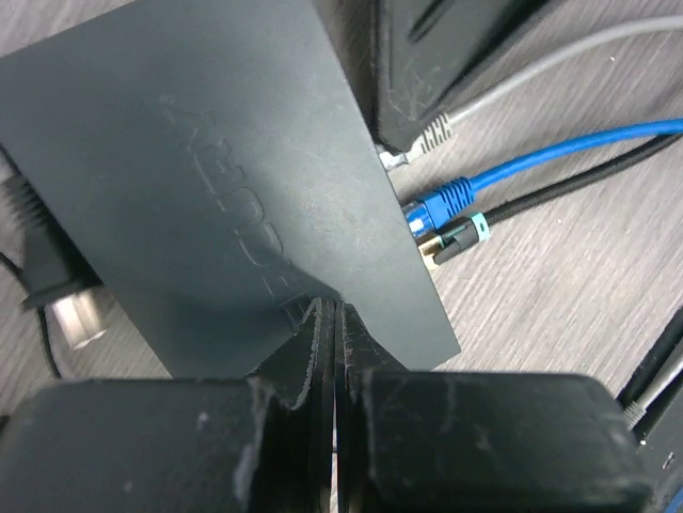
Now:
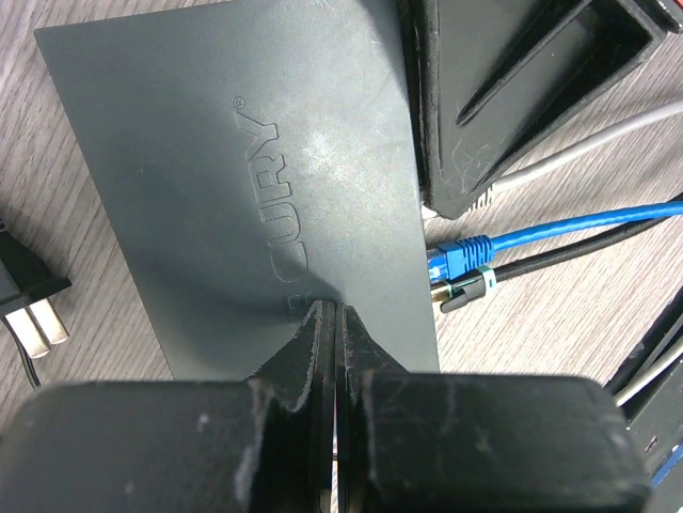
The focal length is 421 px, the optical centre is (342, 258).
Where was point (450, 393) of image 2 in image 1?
on the gripper
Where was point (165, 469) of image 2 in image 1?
on the gripper
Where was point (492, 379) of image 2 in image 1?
on the gripper
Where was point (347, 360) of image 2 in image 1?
on the gripper
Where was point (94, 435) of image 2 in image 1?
on the gripper
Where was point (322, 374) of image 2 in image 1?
on the gripper
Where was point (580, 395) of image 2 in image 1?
on the gripper
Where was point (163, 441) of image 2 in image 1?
on the gripper
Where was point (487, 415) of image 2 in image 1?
on the gripper
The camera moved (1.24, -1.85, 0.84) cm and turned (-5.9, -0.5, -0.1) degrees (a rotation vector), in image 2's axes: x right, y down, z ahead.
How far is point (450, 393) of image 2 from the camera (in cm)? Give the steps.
In image 1: it moves with the camera, so can't triangulate
Depth ≈ 3.3 cm
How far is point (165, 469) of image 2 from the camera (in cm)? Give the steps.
In image 1: it moves with the camera, so can't triangulate
Depth ≈ 3.0 cm
